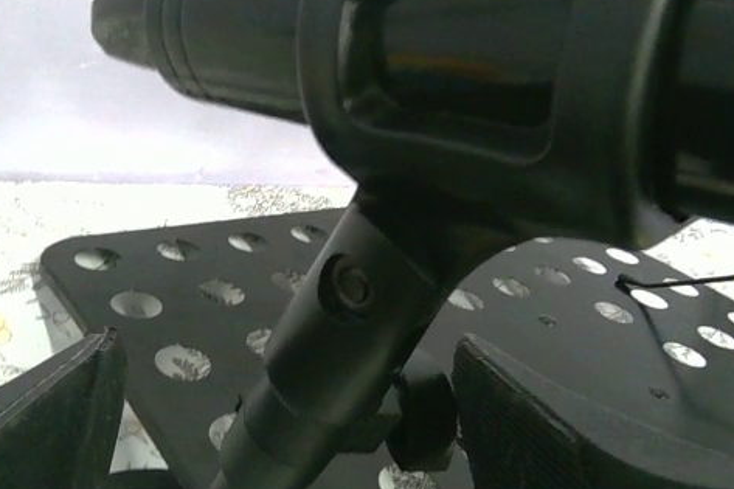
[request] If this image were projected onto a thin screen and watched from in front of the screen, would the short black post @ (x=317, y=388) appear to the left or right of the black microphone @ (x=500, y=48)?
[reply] left
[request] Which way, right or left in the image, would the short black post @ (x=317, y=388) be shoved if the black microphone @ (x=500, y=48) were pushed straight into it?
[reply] left
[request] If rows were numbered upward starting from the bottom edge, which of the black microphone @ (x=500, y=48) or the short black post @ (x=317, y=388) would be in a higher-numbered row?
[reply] the black microphone
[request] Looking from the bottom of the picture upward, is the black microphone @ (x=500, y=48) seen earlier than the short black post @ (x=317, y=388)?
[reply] no
